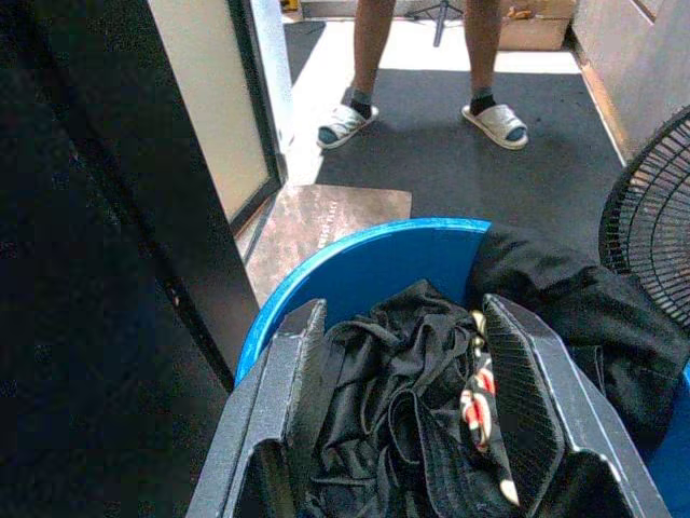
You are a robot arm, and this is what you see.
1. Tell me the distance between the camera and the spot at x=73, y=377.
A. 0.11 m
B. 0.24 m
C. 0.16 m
B.
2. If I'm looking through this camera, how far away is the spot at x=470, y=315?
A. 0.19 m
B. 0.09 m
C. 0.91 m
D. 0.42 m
D.
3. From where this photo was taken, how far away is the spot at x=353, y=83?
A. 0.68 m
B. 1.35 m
B.
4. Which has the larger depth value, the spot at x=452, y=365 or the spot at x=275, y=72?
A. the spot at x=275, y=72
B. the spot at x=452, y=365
A.
